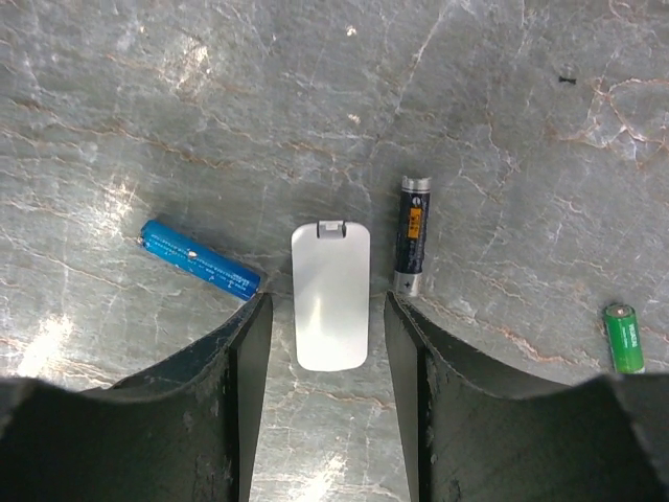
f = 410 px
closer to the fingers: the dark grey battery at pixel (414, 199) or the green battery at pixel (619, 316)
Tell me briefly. The nearer one: the dark grey battery.
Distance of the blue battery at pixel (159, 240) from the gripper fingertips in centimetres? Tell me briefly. Something like 6.1 centimetres.
